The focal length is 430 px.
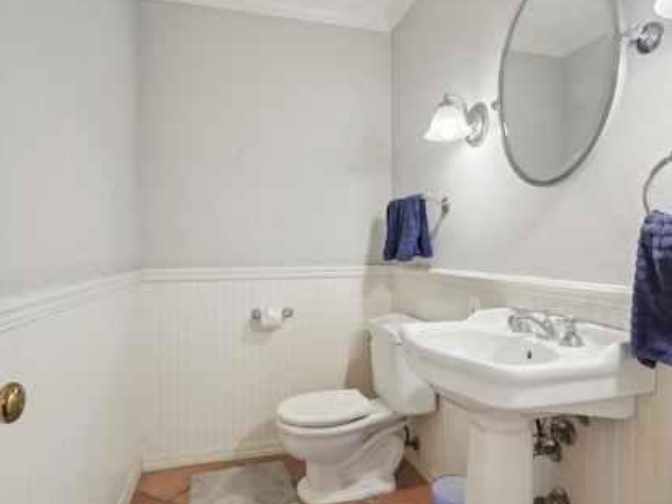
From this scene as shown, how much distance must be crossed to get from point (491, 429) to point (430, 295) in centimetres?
93

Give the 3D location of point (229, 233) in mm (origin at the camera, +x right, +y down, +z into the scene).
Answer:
(-550, -100, 2324)

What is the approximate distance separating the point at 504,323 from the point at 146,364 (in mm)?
1734

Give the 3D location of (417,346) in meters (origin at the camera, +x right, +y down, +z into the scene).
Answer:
(0.21, 0.24, 1.09)

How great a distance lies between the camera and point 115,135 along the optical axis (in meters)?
1.79

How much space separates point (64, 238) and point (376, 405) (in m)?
1.40

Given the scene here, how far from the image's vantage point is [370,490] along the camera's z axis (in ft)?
6.28

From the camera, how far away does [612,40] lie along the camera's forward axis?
3.47 feet

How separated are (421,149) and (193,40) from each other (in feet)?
4.27

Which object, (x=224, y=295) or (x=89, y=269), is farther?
(x=224, y=295)

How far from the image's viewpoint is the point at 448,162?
1871mm

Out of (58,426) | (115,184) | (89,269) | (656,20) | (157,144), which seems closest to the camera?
(656,20)

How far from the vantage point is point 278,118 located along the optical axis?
7.74 feet

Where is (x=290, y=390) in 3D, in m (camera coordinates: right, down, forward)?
(-0.23, 0.74, 2.35)

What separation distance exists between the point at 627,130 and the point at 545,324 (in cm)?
54

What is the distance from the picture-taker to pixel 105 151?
164cm

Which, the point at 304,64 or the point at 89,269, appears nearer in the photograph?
the point at 89,269

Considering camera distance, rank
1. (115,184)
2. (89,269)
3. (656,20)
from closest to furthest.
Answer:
(656,20) < (89,269) < (115,184)

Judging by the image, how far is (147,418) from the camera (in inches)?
87.2

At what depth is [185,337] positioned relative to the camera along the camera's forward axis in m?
2.24

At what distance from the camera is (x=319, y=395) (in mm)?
2036

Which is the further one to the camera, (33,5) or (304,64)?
(304,64)

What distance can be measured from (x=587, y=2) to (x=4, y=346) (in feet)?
5.30
